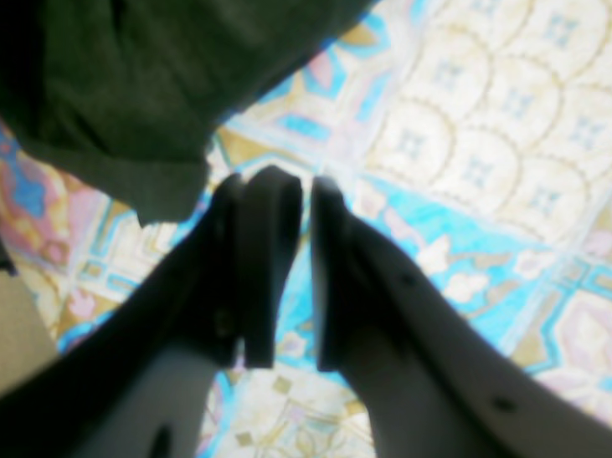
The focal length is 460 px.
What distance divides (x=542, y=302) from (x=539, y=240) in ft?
0.09

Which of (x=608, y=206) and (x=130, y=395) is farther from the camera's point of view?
(x=608, y=206)

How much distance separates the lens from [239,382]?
0.660 feet

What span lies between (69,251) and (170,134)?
80 mm

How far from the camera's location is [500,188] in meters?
0.18

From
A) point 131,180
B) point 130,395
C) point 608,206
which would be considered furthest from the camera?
point 608,206

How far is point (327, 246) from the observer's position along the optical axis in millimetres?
95

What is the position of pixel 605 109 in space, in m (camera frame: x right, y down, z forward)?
(0.110, -0.044, 0.174)

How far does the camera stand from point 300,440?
8.11 inches

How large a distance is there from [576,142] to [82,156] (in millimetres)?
178

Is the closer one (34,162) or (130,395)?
(130,395)

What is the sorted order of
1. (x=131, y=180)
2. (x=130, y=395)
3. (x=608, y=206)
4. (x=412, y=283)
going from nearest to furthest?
(x=130, y=395) → (x=412, y=283) → (x=131, y=180) → (x=608, y=206)

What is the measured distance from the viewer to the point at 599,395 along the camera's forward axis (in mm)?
196

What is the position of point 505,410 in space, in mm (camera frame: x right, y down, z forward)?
(23, 22, 55)

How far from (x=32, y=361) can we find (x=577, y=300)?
1.14 m

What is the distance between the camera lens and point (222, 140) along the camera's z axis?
182mm

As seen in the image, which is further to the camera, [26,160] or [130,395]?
[26,160]

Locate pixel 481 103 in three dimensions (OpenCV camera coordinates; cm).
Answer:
(6.5, -4.7, 17.5)

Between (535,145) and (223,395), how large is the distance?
16.5cm

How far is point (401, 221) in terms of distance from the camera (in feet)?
0.61

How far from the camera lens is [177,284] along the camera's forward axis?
79mm

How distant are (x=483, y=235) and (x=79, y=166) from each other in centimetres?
15.3

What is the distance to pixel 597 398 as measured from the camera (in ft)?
0.64
